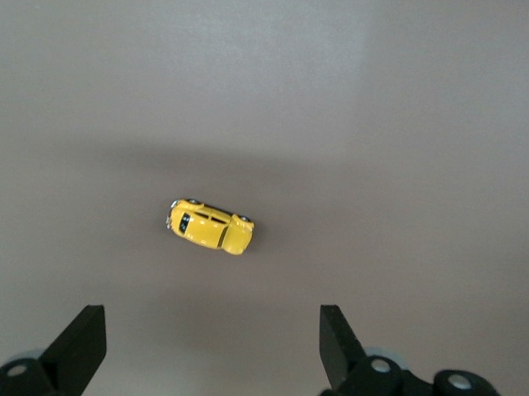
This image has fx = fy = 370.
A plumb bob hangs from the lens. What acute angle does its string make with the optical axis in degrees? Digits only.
18
